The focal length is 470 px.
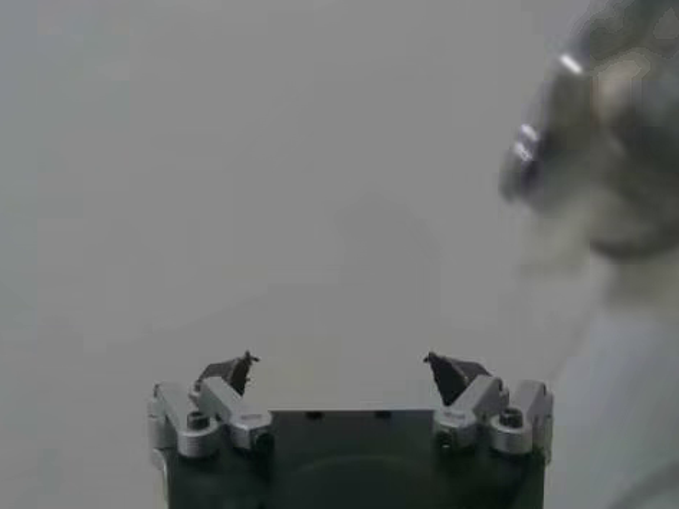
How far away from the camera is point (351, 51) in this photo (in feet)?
2.008

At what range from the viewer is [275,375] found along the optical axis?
2.025 ft

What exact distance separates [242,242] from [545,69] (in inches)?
17.47

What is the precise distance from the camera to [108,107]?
61.5cm

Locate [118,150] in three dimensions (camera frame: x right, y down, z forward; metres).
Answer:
(-0.295, -0.139, 0.615)

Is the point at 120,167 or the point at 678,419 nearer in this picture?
the point at 678,419

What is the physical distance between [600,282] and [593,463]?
0.741 feet

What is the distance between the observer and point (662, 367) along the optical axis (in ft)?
1.417

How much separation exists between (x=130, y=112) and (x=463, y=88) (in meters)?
0.437

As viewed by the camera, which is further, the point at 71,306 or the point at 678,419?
the point at 71,306

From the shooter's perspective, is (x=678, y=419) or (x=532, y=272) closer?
(x=678, y=419)

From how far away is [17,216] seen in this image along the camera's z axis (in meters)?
0.611

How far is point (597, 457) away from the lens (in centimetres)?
45.2

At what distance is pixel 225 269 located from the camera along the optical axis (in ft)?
2.022

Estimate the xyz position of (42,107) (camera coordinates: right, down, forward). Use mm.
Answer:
(-401, -199, 614)

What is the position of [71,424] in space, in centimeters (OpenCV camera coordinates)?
(-36.1, 22.9, 61.3)

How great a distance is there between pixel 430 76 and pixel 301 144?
186mm

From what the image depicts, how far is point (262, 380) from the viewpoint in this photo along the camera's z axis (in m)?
0.617

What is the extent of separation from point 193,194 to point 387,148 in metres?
0.261

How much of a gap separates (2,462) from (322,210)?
549 mm

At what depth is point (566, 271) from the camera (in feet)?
2.016
